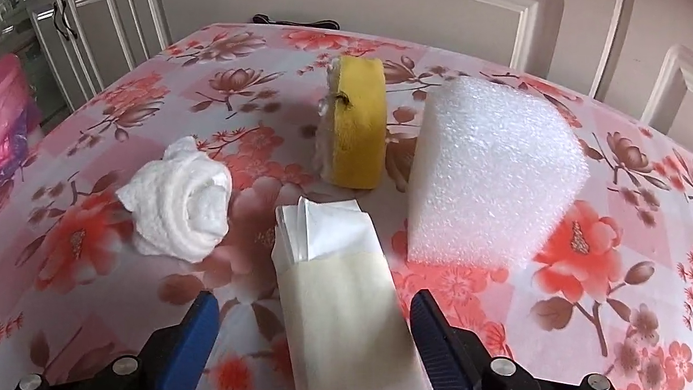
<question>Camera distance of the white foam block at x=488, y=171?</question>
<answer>10.6 centimeters.</answer>
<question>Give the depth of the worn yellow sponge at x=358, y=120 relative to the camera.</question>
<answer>14.8 centimeters.</answer>
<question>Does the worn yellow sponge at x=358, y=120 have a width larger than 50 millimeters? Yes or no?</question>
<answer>No.</answer>
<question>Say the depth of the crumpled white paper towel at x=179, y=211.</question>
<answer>13.9 centimeters.</answer>
